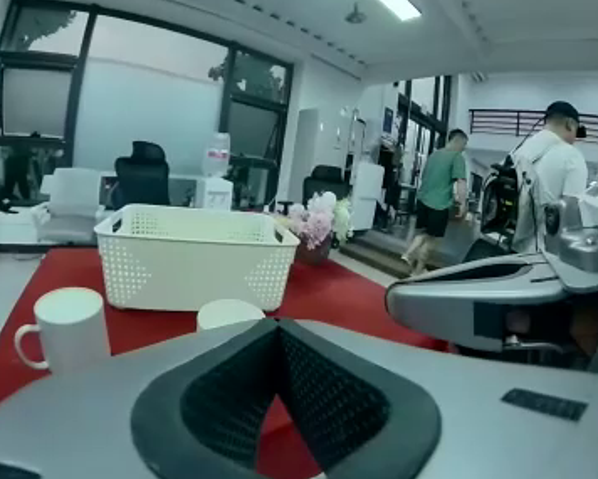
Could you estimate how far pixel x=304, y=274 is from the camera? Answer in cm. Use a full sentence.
Pixel x=304, y=274 is at a depth of 68.9 cm.

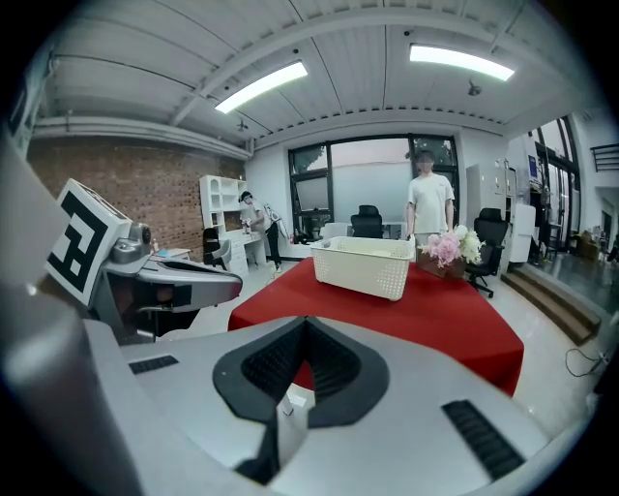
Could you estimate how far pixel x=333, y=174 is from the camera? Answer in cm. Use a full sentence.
Pixel x=333, y=174 is at a depth of 288.6 cm.

